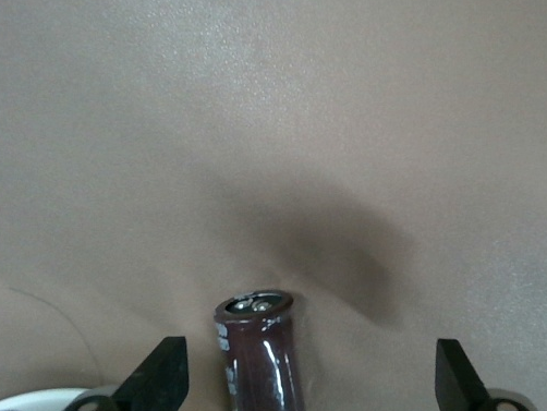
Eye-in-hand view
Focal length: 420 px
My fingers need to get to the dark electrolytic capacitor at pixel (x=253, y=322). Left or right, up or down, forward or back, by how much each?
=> 0.019 m left, 0.022 m up and 0.015 m back in the hand's frame.
